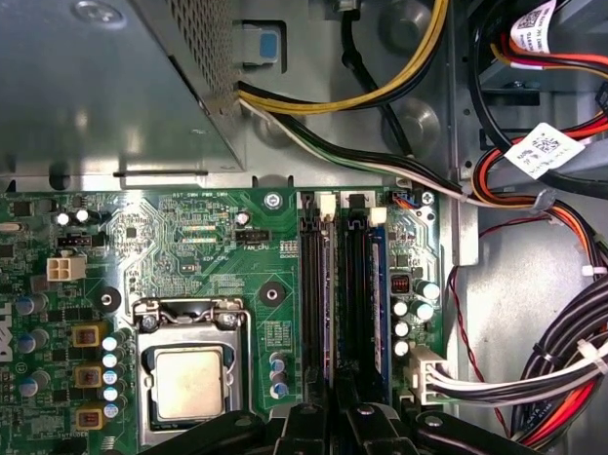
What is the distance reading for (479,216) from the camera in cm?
19.7

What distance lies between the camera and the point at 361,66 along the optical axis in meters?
0.19

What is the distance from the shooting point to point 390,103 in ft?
0.64

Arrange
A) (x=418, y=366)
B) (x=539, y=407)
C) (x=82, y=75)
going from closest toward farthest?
(x=82, y=75), (x=539, y=407), (x=418, y=366)

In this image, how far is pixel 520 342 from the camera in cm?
20.3

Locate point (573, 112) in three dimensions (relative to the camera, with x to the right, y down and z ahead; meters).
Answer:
(0.137, -0.058, 0.194)

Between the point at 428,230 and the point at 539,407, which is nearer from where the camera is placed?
the point at 539,407

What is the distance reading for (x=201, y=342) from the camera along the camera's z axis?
0.561ft

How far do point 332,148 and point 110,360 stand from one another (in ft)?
0.44

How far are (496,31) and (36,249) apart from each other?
21.4cm

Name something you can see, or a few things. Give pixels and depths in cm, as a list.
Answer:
- metal power supply box [102, 81]: 7.3 cm
- processor socket [190, 384]: 17.1 cm

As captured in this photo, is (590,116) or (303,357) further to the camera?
(590,116)

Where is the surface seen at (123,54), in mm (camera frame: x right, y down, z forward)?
(-29, -28, 62)

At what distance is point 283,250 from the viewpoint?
179 mm

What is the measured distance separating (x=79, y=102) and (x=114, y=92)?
0.01 meters

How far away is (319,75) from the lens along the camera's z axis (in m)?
0.19

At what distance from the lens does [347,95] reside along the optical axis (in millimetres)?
193

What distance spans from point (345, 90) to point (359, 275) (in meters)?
0.09
